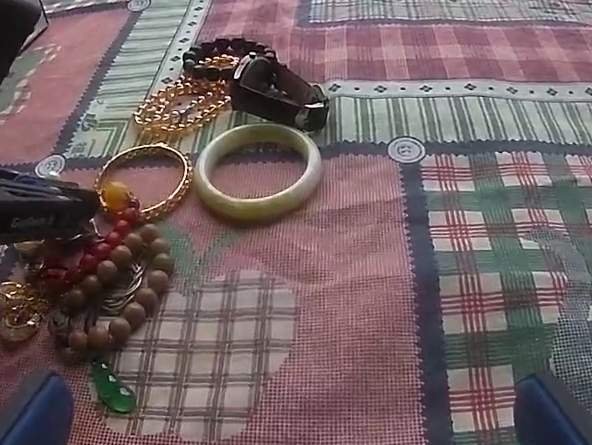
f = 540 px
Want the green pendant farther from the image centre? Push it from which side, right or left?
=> right
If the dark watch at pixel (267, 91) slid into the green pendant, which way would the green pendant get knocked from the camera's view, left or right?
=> left
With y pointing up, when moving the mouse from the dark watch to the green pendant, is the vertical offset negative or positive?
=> negative
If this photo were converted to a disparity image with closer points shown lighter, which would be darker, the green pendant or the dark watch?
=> the dark watch
